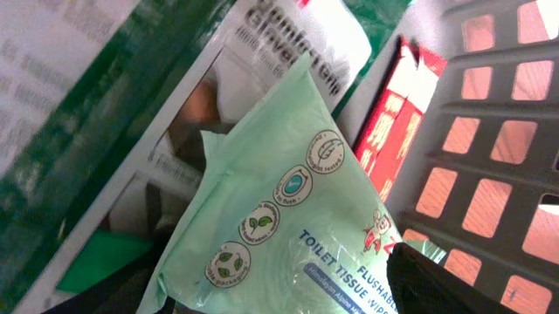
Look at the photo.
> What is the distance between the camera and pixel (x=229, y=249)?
I'd say 0.090 m.
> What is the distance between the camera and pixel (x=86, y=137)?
I'd say 0.081 m.
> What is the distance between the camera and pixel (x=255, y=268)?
I'd say 0.094 m.
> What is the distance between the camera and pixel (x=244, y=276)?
I'd say 0.092 m.
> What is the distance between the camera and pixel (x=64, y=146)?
I'd say 0.079 m.
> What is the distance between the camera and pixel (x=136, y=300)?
I'd say 0.071 m.
